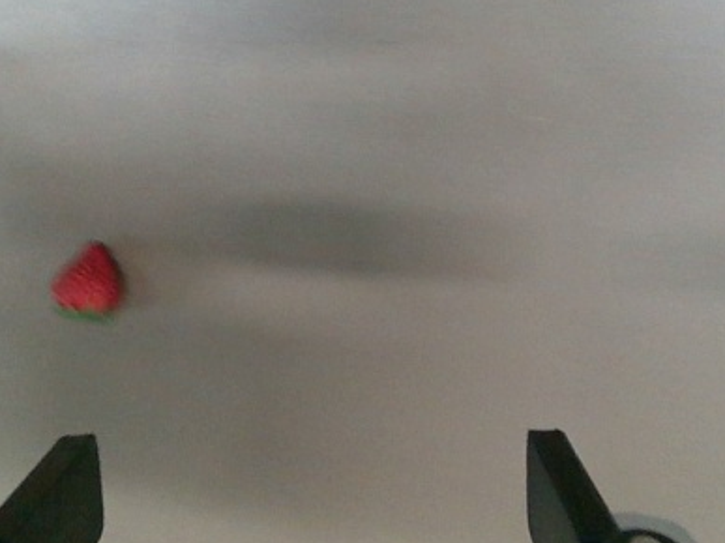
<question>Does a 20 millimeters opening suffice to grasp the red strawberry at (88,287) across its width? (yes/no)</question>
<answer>No.</answer>
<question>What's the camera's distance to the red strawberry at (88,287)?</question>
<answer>36.8 centimeters.</answer>
